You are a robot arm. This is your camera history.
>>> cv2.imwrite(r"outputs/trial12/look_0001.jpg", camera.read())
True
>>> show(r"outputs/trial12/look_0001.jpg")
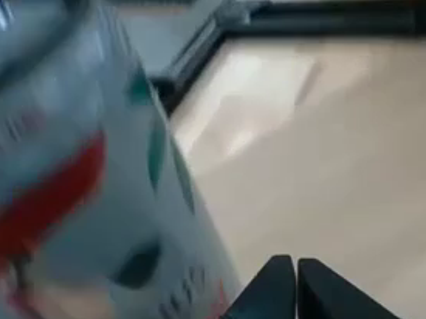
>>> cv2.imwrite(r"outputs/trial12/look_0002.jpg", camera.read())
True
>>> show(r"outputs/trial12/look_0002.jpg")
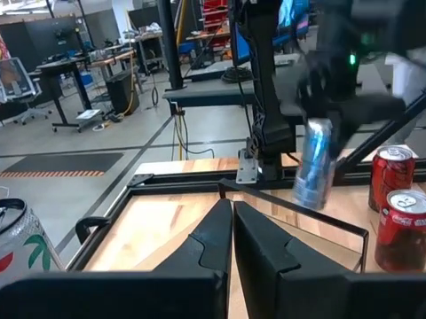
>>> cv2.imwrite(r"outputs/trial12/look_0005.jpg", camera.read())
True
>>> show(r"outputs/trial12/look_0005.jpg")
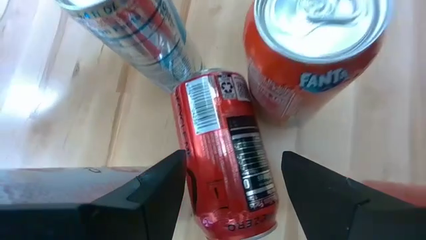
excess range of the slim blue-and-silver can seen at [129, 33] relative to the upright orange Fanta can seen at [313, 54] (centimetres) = 3.3
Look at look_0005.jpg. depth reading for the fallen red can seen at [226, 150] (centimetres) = 14.3
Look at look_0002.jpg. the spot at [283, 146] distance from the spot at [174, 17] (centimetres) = 73.9
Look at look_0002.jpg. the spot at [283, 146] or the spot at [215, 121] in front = spot at [283, 146]
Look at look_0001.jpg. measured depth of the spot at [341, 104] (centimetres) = 29.4
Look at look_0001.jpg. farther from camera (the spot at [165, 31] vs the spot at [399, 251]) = spot at [165, 31]
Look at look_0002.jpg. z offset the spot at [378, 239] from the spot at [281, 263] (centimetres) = 38.1
